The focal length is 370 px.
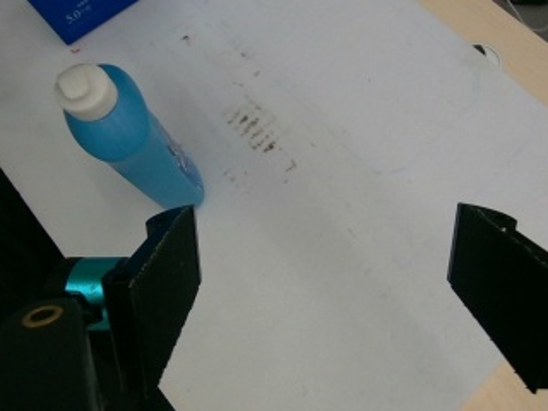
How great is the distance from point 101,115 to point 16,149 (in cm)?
27.4

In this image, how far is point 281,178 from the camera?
0.403 metres

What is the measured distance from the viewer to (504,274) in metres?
0.081

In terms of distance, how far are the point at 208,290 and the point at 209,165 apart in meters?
0.134

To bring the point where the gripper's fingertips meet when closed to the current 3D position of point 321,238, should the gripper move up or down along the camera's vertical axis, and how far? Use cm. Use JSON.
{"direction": "down", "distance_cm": 2.8}

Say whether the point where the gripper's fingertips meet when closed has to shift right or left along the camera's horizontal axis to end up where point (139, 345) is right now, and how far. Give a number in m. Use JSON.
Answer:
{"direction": "left", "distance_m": 0.037}

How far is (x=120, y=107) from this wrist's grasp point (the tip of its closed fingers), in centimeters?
17.8

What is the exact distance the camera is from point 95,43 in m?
0.464

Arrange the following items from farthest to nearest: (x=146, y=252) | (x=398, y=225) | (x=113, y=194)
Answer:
(x=113, y=194) → (x=398, y=225) → (x=146, y=252)

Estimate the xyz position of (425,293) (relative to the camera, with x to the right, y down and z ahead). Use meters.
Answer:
(0.150, 0.087, 0.363)

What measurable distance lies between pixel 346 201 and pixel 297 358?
16.5 cm

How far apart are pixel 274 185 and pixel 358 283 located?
133mm

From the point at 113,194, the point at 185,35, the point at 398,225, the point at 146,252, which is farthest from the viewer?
the point at 185,35

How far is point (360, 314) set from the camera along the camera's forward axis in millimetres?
361

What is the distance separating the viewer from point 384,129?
413 millimetres

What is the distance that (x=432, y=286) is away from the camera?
1.195 ft

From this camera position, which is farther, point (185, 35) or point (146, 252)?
point (185, 35)

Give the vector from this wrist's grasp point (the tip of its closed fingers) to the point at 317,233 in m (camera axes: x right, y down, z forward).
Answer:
(0.033, 0.023, 0.273)

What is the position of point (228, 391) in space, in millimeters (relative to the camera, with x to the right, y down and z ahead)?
(-42, 175, 350)

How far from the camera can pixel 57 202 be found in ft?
1.346

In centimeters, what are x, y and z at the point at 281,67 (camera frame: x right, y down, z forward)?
(1.0, -16.4, 44.1)

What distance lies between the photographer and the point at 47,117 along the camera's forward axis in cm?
44.0

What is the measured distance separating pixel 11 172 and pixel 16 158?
17 mm

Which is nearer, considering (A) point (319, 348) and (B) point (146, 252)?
(B) point (146, 252)

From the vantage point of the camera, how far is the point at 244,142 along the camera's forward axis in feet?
1.368

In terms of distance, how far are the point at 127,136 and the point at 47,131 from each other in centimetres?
25.7

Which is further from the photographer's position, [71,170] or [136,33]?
[136,33]
